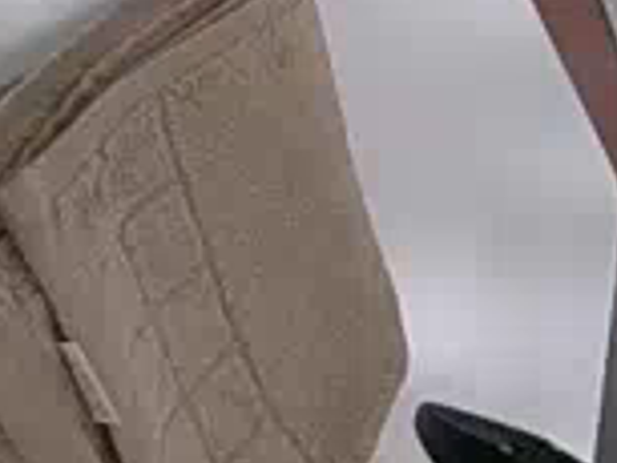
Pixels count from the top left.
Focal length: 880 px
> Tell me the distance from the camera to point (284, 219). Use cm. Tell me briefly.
The image puts point (284, 219) at a depth of 30.3 centimetres.
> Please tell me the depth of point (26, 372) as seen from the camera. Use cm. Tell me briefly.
Point (26, 372) sits 21.4 centimetres from the camera.
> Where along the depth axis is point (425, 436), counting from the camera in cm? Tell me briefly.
The camera's distance to point (425, 436) comes out to 39.2 centimetres.
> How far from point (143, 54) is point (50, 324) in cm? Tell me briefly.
The 3D distance between point (50, 324) and point (143, 54) comes to 8.4 centimetres.
